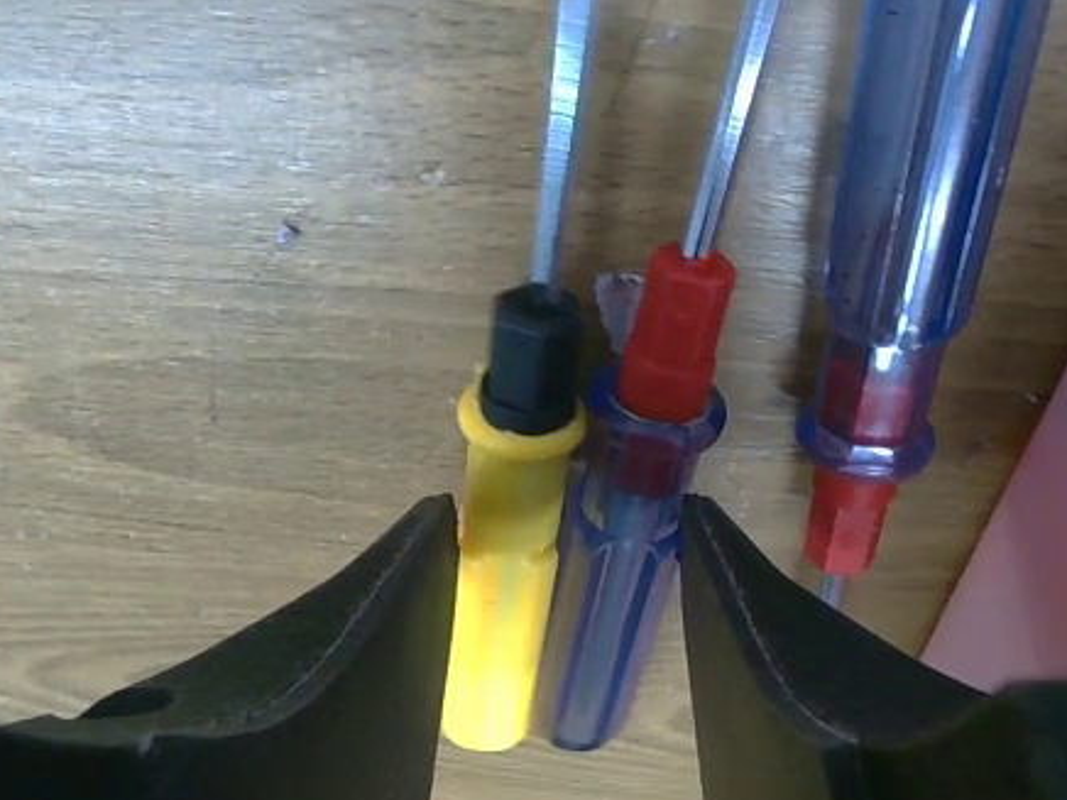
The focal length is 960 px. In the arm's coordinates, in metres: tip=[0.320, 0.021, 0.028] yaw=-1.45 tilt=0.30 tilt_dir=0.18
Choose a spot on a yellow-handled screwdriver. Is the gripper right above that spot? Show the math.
Yellow-handled screwdriver: pixel (520, 412)
Spot straight below the gripper: (567, 518)
Gap right in the image ≈ -0.006 m
Gap up in the image ≈ 0.022 m
Image right, in the arm's axes = (cos(yaw), sin(yaw)) = (cos(-1.45), sin(-1.45)) = (0.121, -0.993)
Image up, in the arm's axes = (-sin(yaw), cos(yaw)) = (0.993, 0.121)
Move = gap right × image right + gap up × image up = -0.006 × (0.121, -0.993) + 0.022 × (0.993, 0.121) = (0.021, 0.009) m
New position = tip + move = (0.320, 0.021) + (0.021, 0.009) = (0.341, 0.030) m
Distance to move = √(0.021² + 0.009²) = 0.023 m
Lined up (within 0.02 m)? 0.023 ≥ 0.02, so no
